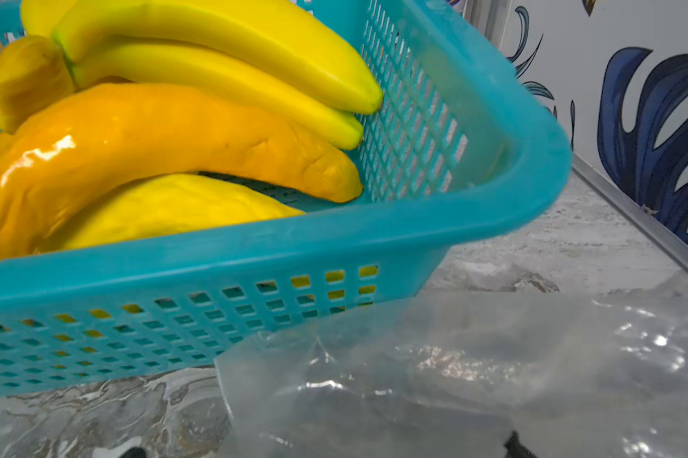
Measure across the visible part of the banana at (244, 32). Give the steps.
Physical size ≈ 14.2 cm
Edges: (75, 3), (355, 51)
Apparent size = √((355 - 75)² + (51 - 3)²) = 284 px
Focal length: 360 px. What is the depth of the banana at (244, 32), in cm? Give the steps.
Depth = focal length × physical size / apparent size = 360 × 14.2 / 284 = 18.0 cm
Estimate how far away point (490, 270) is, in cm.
20.1
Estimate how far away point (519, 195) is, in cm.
9.8
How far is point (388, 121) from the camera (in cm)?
21.2
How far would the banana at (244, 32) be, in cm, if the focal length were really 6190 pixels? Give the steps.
Depth = focal length × physical size / apparent size = 6190 × 14.2 / 284 = 309.5 cm
